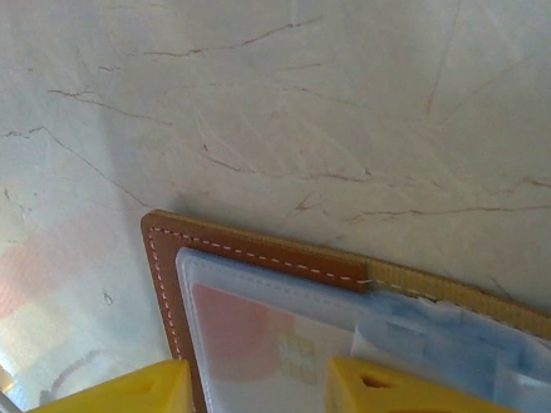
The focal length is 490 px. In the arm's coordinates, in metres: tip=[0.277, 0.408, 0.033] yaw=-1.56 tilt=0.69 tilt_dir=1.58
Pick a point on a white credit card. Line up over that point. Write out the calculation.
White credit card: pixel (274, 368)
Where the gripper would land: (295, 349)
Gap right in the image ≈ -0.005 m
Gap up in the image ≈ -0.008 m
Image right, in the arm's axes = (cos(yaw), sin(yaw)) = (cos(-1.56), sin(-1.56)) = (0.011, -1.000)
Image up, in the arm's axes = (-sin(yaw), cos(yaw)) = (1.000, 0.011)
Move = gap right × image right + gap up × image up = -0.005 × (0.011, -1.000) + (-0.008) × (1.000, 0.011) = (-0.008, 0.005) m
Target = tip + move = (0.277, 0.408) + (-0.008, 0.005) = (0.269, 0.413) m
Length of the move = √((-0.008)² + 0.005²) = 0.009 m
Lined up before the move (within 0.02 m)? 0.009 < 0.02, so yes
